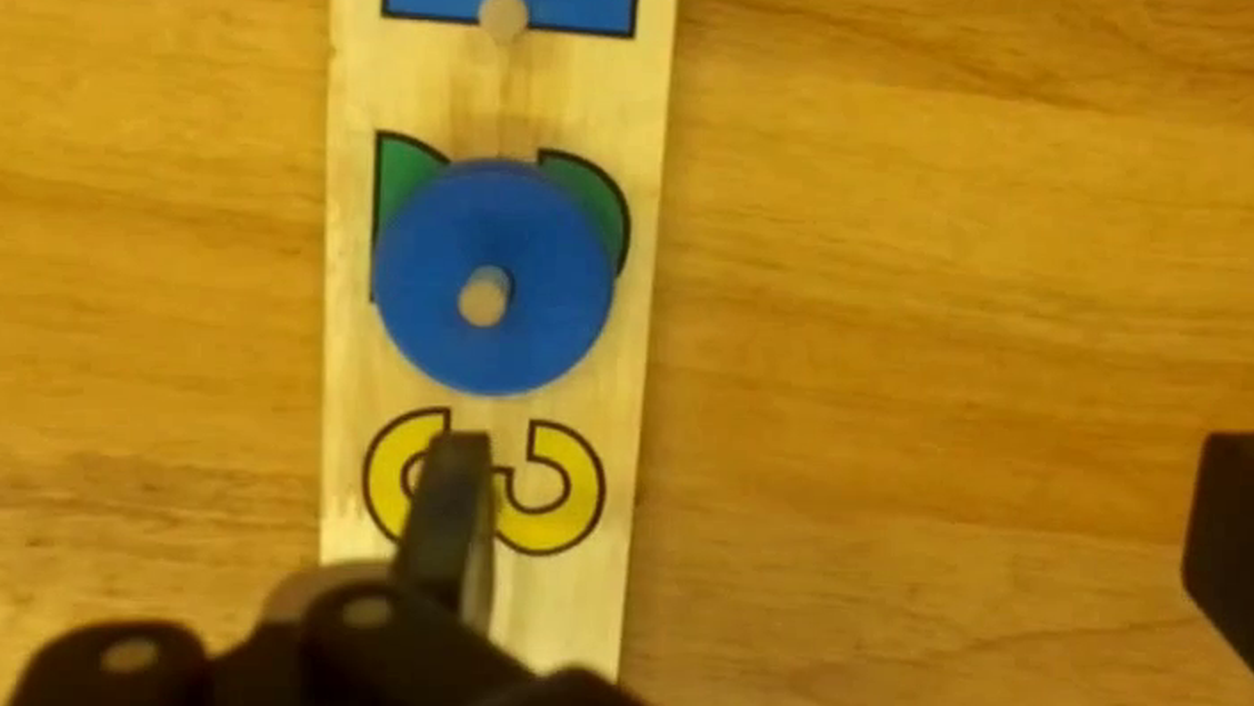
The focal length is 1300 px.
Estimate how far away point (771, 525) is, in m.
0.243
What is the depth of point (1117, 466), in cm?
24.1
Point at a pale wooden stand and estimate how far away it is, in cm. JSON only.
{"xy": [491, 91], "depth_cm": 21.4}
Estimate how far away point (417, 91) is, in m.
0.214
